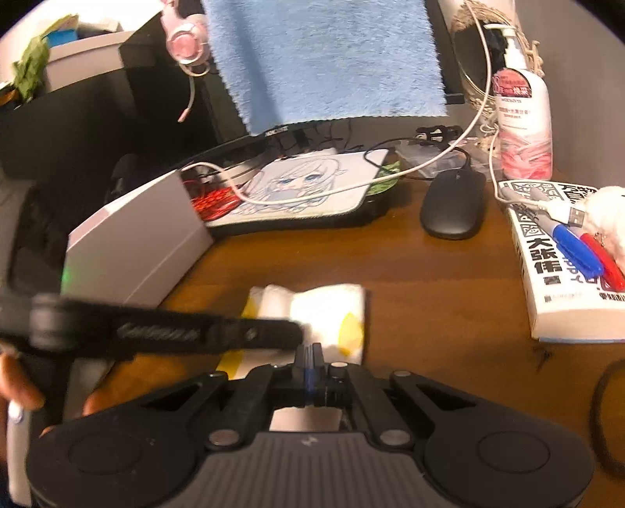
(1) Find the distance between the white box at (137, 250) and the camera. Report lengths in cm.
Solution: 26.2
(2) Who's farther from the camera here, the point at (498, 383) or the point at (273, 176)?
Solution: point at (273, 176)
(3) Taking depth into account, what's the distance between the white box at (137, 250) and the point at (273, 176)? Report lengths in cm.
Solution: 22.4
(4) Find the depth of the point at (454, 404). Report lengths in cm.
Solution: 6.6
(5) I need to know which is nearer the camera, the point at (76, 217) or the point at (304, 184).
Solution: point at (304, 184)
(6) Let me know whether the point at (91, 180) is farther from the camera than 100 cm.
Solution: no
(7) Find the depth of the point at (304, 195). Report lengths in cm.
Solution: 31.1
